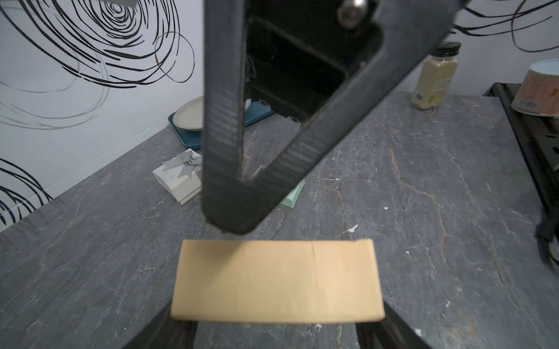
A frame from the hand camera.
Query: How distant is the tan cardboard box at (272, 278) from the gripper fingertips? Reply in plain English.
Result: The Euclidean distance from the gripper fingertips to the tan cardboard box at (272, 278) is 1.0 in.
